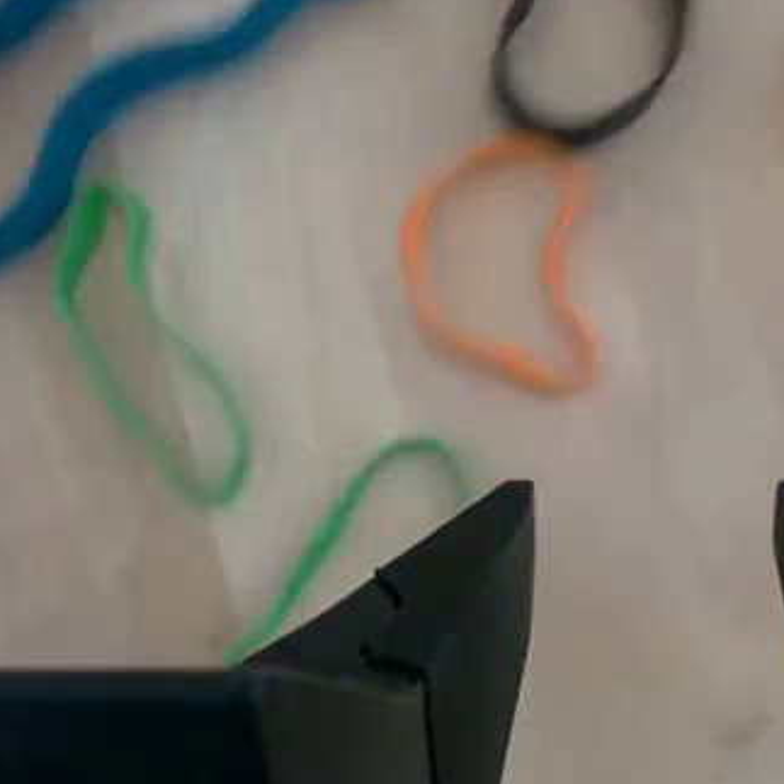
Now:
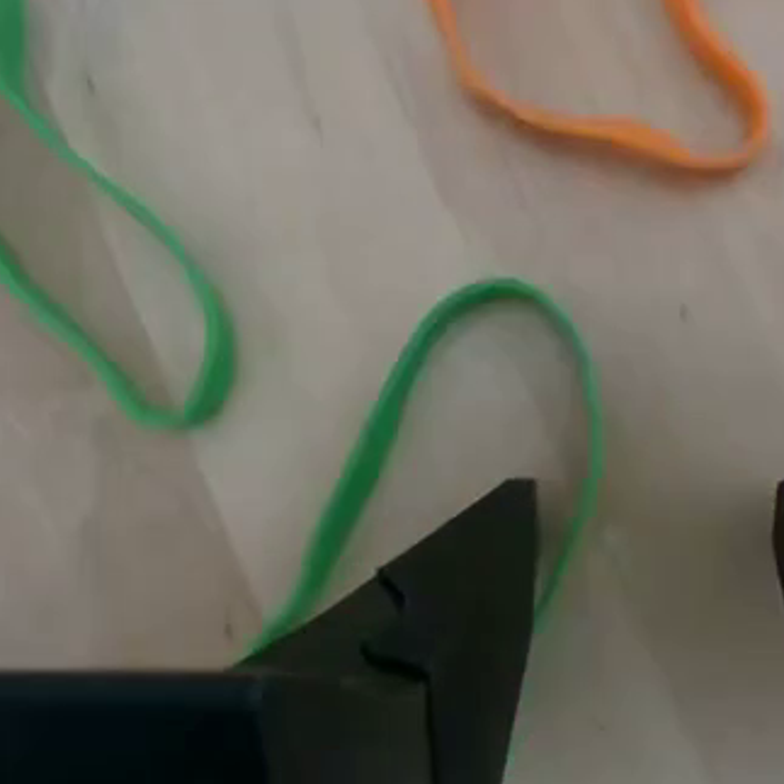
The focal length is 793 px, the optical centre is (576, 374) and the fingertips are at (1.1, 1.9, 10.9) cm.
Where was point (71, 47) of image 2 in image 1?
[167, 248]
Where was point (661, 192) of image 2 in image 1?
[529, 396]
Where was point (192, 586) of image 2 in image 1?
[195, 612]
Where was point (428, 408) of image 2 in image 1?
[368, 515]
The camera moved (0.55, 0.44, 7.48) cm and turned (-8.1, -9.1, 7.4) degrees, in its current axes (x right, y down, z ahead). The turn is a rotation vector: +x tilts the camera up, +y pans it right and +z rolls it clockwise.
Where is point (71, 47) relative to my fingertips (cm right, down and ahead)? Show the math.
In image 1: (167, 248)
Lens distortion: small
With the camera's turn undone = (167, 248) rotated by (8.1, 9.1, -7.4) degrees = (288, 187)
Parallax in x = 288 − 71 = 217 px
Pixels from centre = 288 − 576 = -288 px
Depth = (focal length × move right − pixels from centre × move ahead) ÷ parallax = (793 × 0.55 − (-288) × 7.48) ÷ 217 = (436.15 − (-2154.24)) ÷ 217 = 2590.39 ÷ 217 = 11.9 cm
Right of the camera ≈ -7.7 cm
Down from the camera ≈ -5.0 cm
Offset = (right, down, depth) − fingertips = (-7.7, -5.0, 11.9) − (1.1, 1.9, 10.9) = (-8.8, -6.9, 1.0) cm
Between the fingers? no
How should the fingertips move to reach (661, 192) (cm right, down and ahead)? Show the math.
In image 1: (529, 396)
Lens distortion: small
With the camera's turn undone = (529, 396) rotated by (8.1, 9.1, -7.4) degrees = (651, 281)
Parallax in y = 281 − 192 = 89 px
Pixels from centre = 281 − 374 = -93 px
Depth = (focal length × move down − pixels from centre × move ahead) ÷ parallax = (793 × 0.44 − (-93) × 7.48) ÷ 89 = (348.92 − (-695.64)) ÷ 89 = 1044.56 ÷ 89 = 11.7 cm
Right of the camera = (x − centre x) × depth ÷ focal length = (661 − 576) × 11.7 ÷ 793 = 1.3 cm
Down from the camera = (y − centre y) × depth ÷ focal length = (192 − 374) × 11.7 ÷ 793 = -2.7 cm
Offset = (right, down, depth) − fingertips = (1.3, -2.7, 11.7) − (1.1, 1.9, 10.9) = (0.2, -4.6, 0.8) cm
Between the fingers? no
